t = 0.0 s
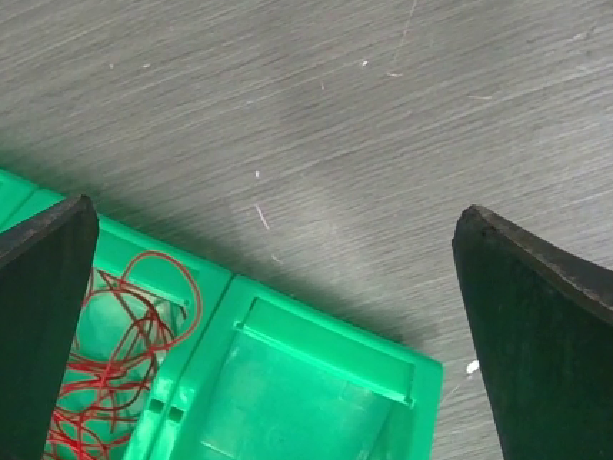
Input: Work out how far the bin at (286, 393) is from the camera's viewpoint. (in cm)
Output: 36.2 centimeters
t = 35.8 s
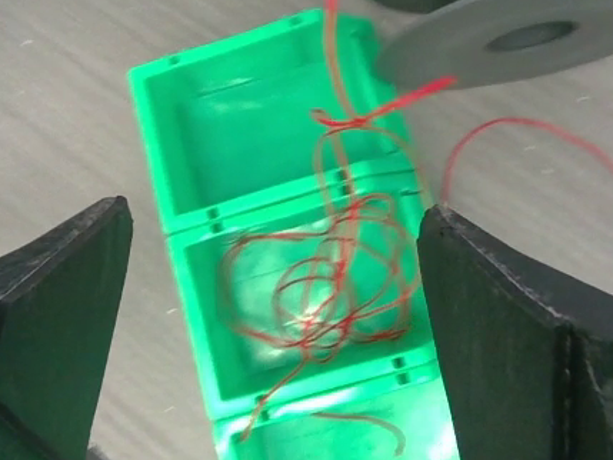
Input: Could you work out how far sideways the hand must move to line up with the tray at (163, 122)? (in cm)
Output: left 8.4 centimeters
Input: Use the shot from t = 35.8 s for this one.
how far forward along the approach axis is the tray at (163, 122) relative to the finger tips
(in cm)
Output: 22.0 centimeters
